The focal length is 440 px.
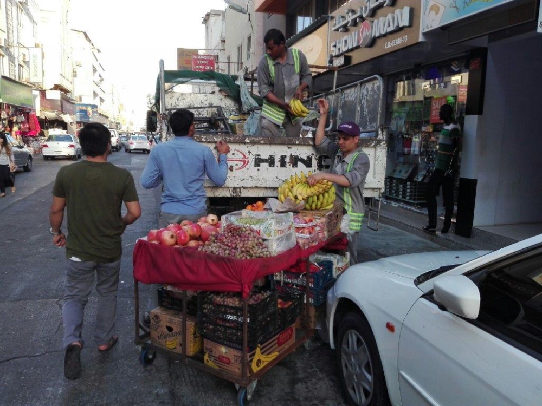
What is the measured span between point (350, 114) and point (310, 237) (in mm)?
2975

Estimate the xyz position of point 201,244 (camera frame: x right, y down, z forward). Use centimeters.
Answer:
(-52, 31, 332)

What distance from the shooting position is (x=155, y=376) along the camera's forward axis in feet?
11.2

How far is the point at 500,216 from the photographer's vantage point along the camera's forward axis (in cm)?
765

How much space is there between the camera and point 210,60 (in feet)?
70.4

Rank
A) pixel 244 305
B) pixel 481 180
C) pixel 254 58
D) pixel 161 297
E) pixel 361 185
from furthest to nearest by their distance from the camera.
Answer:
pixel 254 58
pixel 481 180
pixel 361 185
pixel 161 297
pixel 244 305

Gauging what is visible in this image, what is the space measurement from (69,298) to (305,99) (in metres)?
5.54

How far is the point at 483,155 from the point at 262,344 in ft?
19.3

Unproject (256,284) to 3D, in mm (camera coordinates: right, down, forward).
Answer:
(-116, 633, 3395)

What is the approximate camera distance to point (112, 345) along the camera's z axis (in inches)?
150

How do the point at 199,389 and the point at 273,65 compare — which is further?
the point at 273,65

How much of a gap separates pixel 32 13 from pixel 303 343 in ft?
139

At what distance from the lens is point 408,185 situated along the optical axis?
973 centimetres

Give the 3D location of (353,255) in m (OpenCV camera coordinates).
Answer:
(0.87, 0.55, 4.62)

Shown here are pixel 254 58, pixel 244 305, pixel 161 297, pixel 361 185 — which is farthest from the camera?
pixel 254 58

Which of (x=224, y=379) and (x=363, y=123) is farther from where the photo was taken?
(x=363, y=123)

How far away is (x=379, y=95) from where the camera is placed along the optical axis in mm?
5223

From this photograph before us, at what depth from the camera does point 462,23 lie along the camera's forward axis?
6.41 metres

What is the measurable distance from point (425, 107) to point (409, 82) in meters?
0.90

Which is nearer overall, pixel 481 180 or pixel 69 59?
pixel 481 180

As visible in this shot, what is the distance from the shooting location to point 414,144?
32.0 ft

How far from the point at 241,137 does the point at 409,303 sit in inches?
112

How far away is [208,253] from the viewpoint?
116 inches
